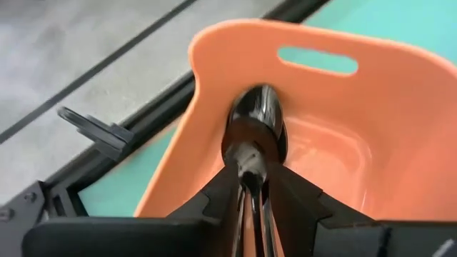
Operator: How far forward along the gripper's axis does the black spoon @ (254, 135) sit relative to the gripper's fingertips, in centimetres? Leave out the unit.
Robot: 4.5
